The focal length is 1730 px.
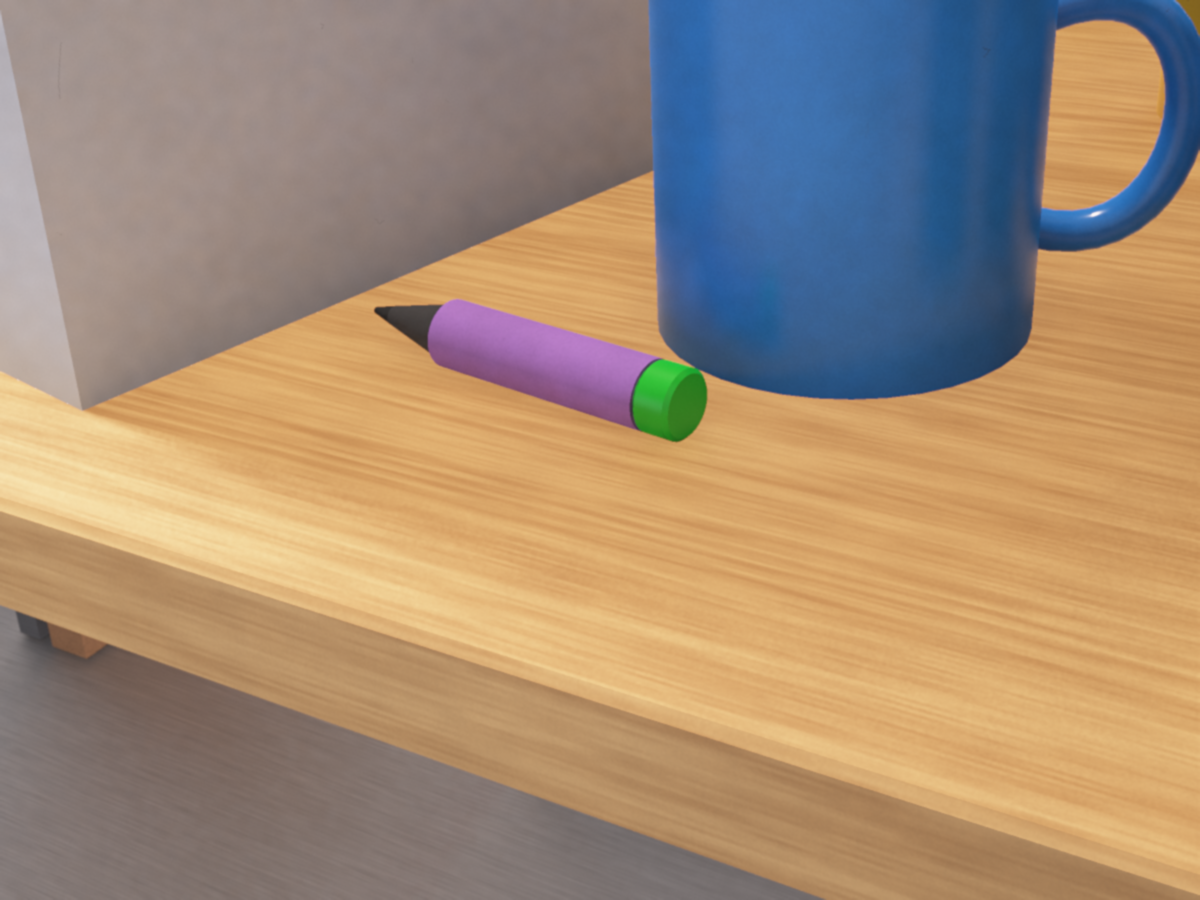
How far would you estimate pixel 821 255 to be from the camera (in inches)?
14.80

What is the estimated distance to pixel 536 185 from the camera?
1.631 feet

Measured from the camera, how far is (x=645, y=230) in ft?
1.608

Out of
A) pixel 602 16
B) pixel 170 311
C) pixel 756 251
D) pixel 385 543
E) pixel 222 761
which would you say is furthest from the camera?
pixel 222 761

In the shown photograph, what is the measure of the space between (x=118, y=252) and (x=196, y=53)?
0.049 metres

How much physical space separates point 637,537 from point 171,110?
0.153 metres

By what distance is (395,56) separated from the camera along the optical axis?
443 mm

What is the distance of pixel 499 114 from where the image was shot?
478 mm

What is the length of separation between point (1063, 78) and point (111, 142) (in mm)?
350

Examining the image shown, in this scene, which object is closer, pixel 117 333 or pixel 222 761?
pixel 117 333

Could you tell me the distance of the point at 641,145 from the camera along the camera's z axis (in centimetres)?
52.7

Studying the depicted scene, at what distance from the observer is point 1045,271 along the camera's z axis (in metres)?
0.452

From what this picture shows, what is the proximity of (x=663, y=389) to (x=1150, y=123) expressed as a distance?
26.5 cm

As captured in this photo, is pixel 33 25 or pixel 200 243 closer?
pixel 33 25

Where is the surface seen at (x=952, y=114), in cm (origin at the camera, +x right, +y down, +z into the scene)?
(7.4, -7.0, 36.3)

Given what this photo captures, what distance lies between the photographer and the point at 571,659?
1.005 ft

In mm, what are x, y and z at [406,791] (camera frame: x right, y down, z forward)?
(-189, 333, 1688)
